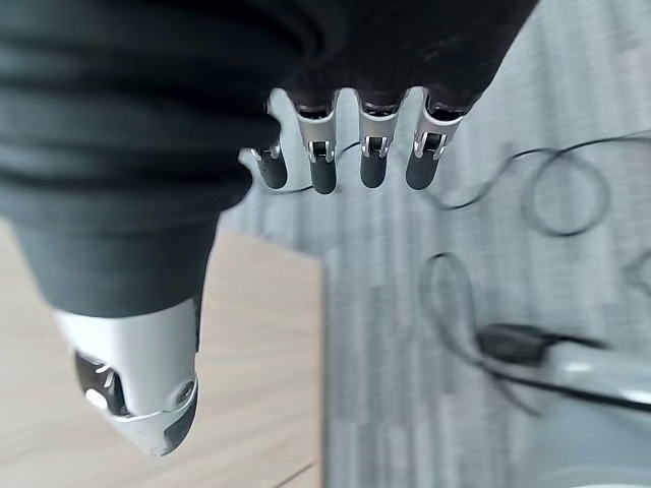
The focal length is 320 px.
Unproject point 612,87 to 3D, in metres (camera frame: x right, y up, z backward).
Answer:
(0.526, 0.298, -0.544)

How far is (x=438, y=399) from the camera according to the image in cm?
61.1

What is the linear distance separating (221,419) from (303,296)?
29.9 centimetres

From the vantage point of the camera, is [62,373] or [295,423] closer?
[62,373]

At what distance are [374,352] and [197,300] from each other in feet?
2.204

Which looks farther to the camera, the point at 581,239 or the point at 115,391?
the point at 581,239

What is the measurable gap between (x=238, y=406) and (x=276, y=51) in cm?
55.8

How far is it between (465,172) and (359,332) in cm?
40.4

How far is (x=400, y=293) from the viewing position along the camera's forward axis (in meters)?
0.680

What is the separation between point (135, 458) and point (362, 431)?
457 mm

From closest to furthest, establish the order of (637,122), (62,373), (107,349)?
1. (107,349)
2. (62,373)
3. (637,122)

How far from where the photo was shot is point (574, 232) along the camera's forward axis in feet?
1.776

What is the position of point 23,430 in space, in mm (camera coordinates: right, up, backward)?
(-273, -164, -302)

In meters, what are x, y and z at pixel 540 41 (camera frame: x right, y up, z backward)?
(0.448, 0.424, -0.614)

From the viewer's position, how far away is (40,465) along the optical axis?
30.7 cm

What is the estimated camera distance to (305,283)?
2.366 feet

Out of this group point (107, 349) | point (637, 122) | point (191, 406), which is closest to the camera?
point (107, 349)

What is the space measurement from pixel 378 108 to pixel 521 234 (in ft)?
1.900

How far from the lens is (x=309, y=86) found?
0.272ft

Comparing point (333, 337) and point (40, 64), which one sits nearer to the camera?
point (40, 64)

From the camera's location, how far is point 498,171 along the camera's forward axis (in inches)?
24.27

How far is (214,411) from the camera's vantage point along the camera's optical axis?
1.592 ft

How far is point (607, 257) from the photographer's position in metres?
0.513
